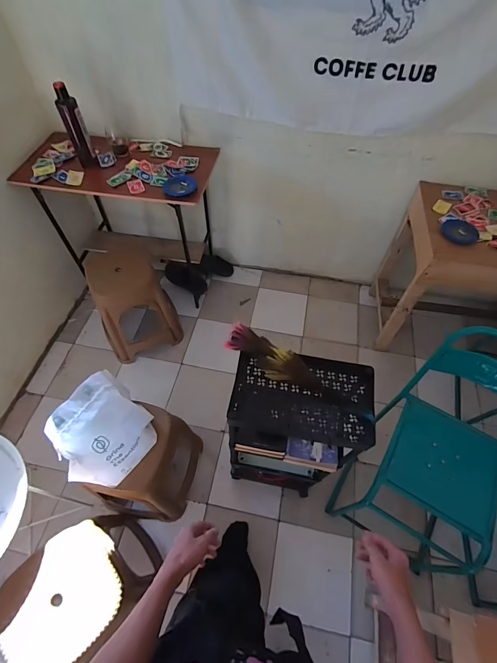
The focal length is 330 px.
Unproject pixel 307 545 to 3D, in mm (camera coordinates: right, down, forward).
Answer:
(227, 816, 1258)

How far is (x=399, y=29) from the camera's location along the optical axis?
3.390 ft

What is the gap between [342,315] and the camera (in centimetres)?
185.6

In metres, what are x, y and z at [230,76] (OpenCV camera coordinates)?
(-0.069, -0.955, 1.233)

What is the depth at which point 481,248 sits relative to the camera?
1.18m

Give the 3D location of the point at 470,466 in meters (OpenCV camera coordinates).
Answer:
(0.707, 0.428, 1.047)

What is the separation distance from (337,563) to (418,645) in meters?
0.89

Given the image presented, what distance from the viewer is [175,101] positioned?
133.5 cm

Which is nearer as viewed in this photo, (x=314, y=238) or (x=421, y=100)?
(x=421, y=100)

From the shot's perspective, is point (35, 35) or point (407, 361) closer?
point (35, 35)

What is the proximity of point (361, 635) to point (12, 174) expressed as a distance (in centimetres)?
214.3

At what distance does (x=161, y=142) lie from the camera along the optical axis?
145.6 centimetres

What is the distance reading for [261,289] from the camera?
76.72 inches

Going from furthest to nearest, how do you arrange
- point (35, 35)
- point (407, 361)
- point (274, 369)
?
point (407, 361) → point (35, 35) → point (274, 369)

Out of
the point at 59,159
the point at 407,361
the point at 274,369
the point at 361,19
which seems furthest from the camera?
the point at 407,361

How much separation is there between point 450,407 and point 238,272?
1.32 meters

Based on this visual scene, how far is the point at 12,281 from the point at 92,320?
1.358ft

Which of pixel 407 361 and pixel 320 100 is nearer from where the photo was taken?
pixel 320 100

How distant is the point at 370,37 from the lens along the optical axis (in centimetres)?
106.8

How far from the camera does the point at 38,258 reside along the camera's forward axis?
1.60 m

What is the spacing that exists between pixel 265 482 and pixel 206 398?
47.2 cm

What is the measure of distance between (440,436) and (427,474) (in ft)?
0.47

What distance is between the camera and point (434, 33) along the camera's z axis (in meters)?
1.03
